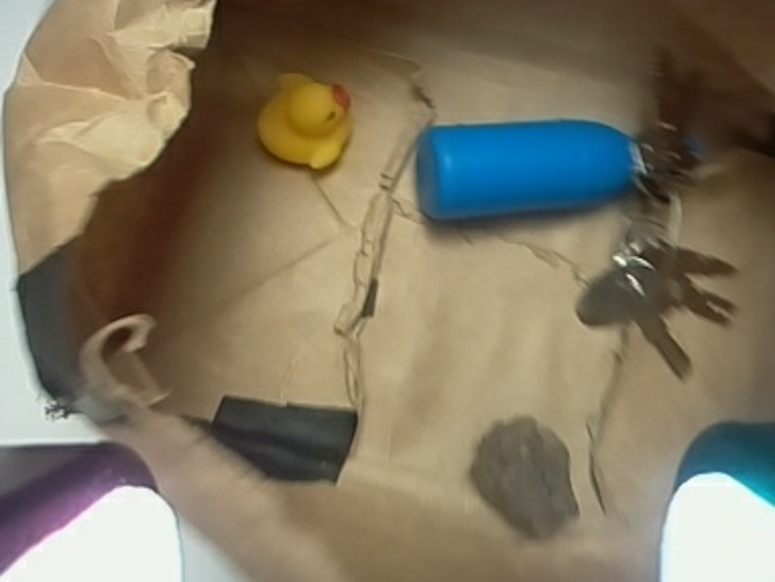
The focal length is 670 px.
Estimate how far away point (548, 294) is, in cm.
25.8
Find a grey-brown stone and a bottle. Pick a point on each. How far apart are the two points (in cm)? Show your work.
Grey-brown stone: at (525, 477), depth ≈ 23.9 cm
Bottle: at (529, 165), depth ≈ 23.4 cm
Difference across the image ≈ 11.1 cm
Depth difference = 23.9 − 23.4 = 0.5 cm
Straight-line distance = √(difference across the image² + depth difference²) = √(11.1² + 0.5²) = 11.1 cm
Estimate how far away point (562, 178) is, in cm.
23.8
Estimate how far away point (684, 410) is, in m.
0.254
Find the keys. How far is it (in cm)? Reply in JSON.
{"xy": [656, 283], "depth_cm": 26.0}
